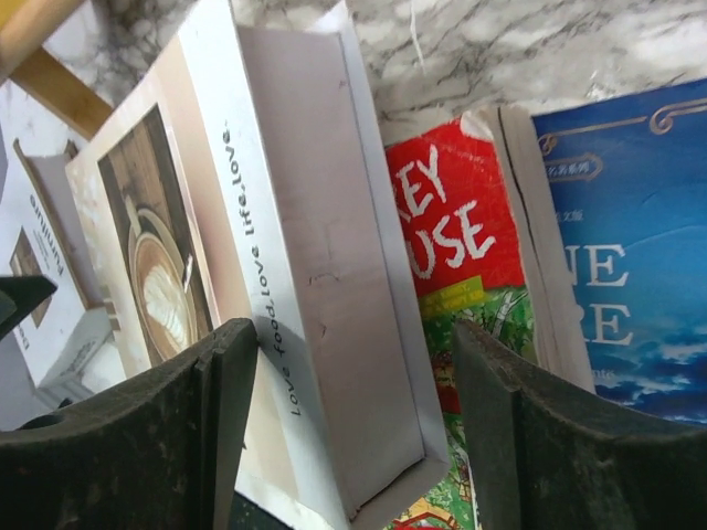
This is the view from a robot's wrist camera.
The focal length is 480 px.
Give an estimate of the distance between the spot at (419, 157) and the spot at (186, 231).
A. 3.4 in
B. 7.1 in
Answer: A
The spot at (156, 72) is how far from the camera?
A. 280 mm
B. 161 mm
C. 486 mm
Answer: B
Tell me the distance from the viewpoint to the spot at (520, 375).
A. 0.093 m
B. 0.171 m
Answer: A
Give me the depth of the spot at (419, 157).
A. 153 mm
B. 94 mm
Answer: A
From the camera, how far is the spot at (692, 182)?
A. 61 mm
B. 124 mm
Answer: B
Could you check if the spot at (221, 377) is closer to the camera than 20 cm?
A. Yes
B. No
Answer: A
